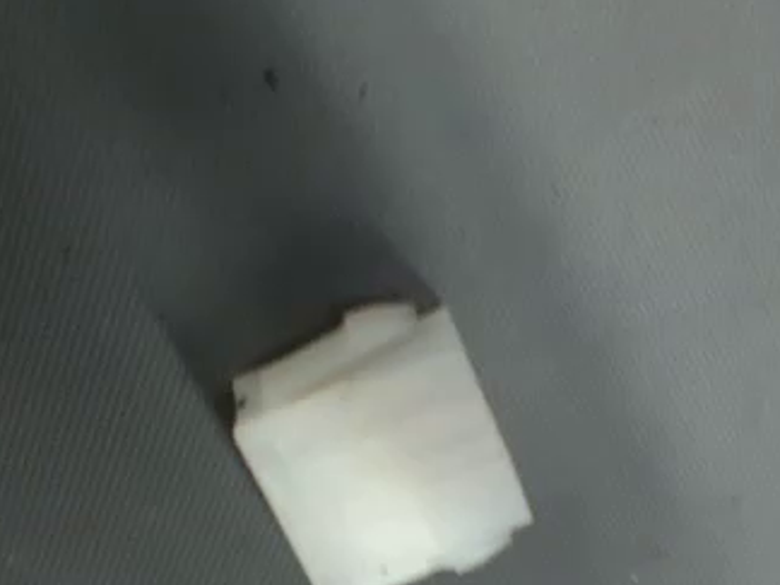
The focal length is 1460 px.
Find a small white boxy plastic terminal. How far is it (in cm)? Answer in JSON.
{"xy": [369, 439], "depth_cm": 15.3}
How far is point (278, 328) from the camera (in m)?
0.152
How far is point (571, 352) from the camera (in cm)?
15.8
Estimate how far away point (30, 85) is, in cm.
13.9
